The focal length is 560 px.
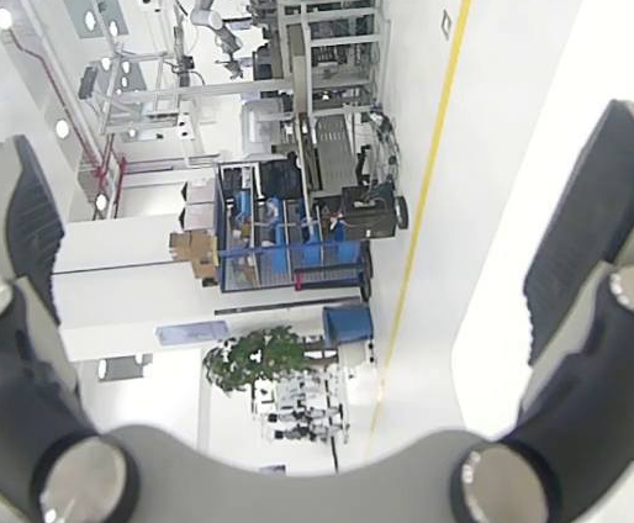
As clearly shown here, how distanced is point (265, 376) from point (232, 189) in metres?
2.22

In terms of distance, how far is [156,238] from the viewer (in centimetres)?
687.5

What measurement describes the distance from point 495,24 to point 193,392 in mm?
7836

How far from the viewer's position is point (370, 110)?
4.52 m

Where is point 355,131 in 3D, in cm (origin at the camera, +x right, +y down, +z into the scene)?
(37.1, -128.5, 522.3)

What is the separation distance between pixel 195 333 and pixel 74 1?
5.51m

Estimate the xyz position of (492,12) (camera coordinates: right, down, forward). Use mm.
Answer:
(719, -1002, 2065)

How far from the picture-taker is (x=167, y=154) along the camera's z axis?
30.086 ft

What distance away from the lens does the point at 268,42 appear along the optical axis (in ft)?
15.34

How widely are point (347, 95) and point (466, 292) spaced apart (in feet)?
7.90

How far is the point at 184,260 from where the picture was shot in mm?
6448

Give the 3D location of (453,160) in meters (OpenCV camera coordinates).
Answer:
(0.721, -0.553, 2.916)

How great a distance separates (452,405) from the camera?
377.1 cm

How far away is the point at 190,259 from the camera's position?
6353mm

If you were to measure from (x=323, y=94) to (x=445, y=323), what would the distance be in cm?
229.9

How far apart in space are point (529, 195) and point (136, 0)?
8.67 meters

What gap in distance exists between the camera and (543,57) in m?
1.76

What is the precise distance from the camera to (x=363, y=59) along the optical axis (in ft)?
15.12
